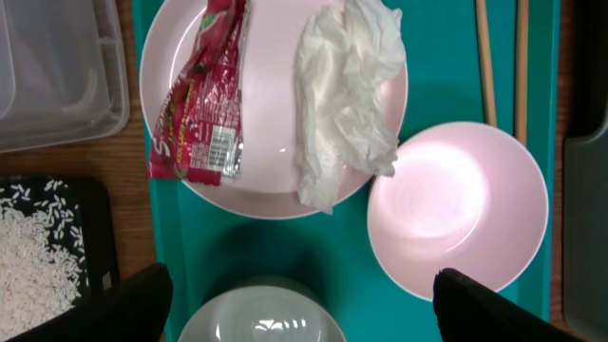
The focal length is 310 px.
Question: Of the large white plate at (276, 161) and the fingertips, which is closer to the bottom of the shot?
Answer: The fingertips.

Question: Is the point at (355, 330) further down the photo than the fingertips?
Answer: Yes.

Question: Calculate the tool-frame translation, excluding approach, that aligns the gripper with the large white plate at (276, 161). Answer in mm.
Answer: 21 mm left and 25 mm down.

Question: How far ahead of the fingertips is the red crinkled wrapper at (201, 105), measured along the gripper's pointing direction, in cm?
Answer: 14.7 cm.

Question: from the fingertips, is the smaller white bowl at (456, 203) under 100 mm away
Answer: No.

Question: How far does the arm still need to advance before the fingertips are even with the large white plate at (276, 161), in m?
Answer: 0.144 m.

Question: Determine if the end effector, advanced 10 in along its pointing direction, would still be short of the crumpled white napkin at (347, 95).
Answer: No.

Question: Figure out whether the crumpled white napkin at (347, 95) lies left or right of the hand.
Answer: Right.

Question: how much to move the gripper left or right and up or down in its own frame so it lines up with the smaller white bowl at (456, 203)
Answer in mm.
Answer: 118 mm right and 55 mm down.

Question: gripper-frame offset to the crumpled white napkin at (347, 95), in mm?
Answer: 28 mm right, 29 mm up and 129 mm forward.

